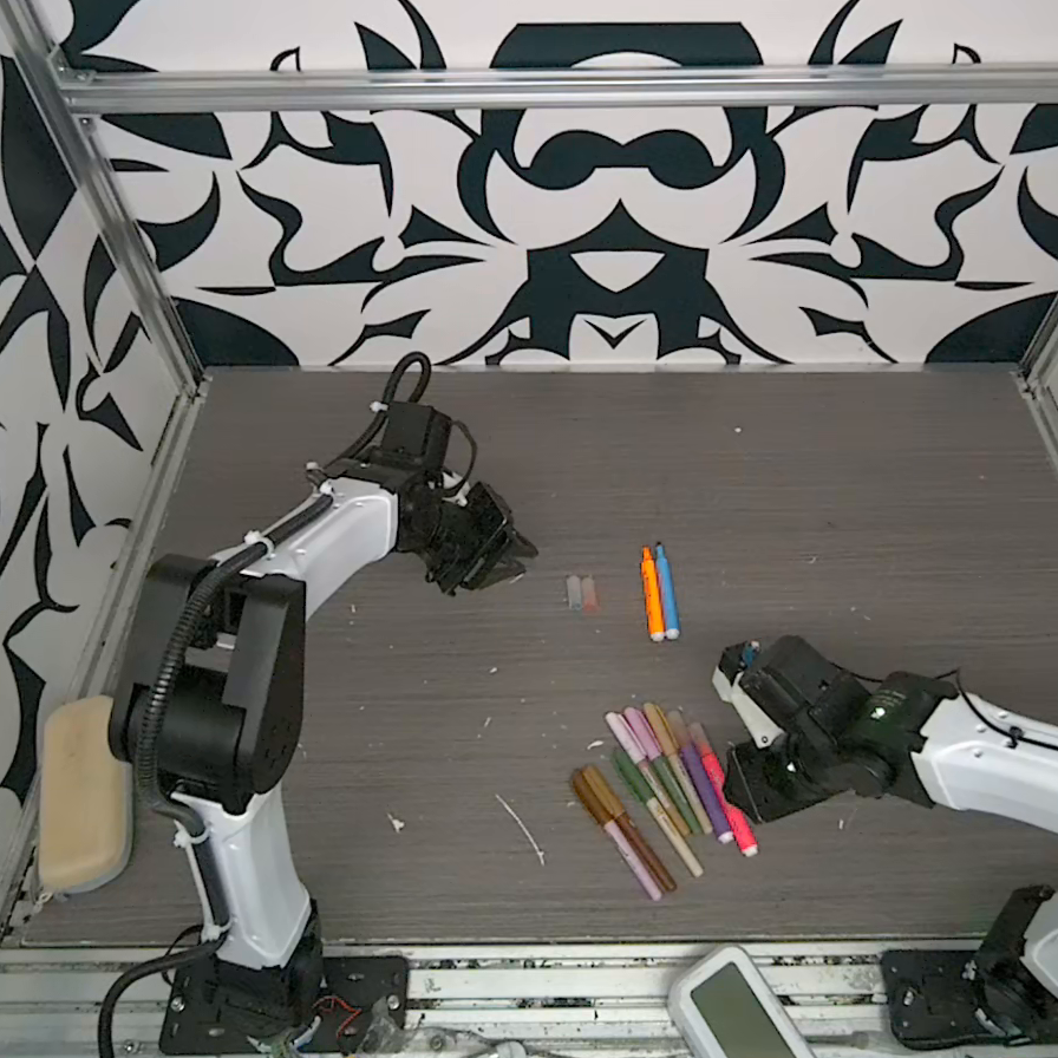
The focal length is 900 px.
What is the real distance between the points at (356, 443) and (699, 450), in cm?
56.9
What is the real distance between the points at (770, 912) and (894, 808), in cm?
16.1
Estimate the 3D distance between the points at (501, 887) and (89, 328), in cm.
77.2
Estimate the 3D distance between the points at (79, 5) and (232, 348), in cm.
46.3
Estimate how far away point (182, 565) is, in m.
0.530
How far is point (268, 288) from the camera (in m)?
1.171
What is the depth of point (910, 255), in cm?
114.9
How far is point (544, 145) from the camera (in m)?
1.023
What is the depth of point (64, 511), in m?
0.995
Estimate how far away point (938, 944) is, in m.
0.795
